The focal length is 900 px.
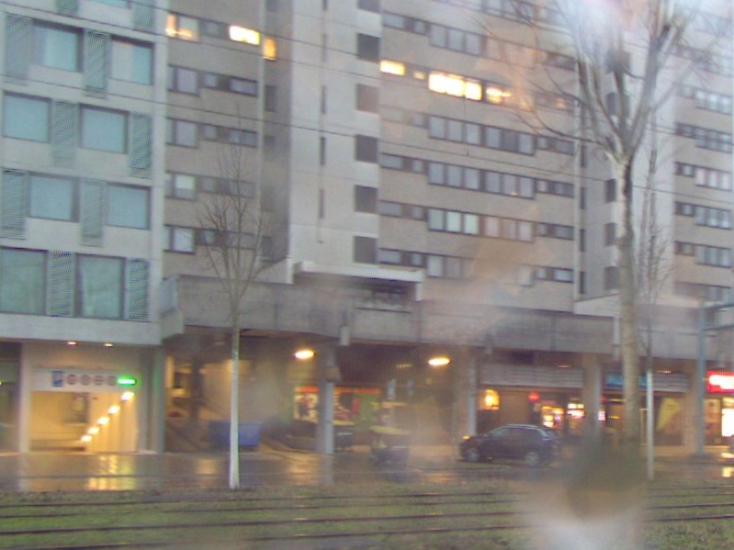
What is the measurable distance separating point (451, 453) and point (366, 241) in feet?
62.0

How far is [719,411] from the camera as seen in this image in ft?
185

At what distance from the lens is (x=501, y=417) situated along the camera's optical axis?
4994 centimetres

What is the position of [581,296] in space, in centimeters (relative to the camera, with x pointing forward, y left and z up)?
(5860, -1410, -131)

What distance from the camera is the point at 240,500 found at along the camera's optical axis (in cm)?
1234

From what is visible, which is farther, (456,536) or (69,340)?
(69,340)

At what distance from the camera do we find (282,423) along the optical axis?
147ft

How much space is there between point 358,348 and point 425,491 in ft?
106

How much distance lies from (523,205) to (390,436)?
1132 inches

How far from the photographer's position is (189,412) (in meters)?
48.5

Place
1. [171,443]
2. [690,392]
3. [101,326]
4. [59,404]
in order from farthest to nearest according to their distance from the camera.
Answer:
[59,404], [690,392], [171,443], [101,326]

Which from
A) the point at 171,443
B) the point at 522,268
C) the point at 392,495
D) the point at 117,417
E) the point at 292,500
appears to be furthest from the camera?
the point at 522,268

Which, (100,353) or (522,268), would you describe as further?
(522,268)

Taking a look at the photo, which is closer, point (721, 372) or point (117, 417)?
point (117, 417)

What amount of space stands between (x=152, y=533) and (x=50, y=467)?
2985 centimetres

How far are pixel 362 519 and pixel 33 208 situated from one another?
94.4 feet

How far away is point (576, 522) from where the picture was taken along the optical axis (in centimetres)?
983

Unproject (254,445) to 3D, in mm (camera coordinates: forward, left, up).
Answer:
(38170, 4757, -6933)

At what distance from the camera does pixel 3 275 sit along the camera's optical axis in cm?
3665

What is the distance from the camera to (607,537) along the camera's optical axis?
8.91 metres

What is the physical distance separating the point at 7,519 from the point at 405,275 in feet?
127

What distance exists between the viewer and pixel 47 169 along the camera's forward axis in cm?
3645

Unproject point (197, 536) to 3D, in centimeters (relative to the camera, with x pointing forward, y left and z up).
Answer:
(854, 161, -239)
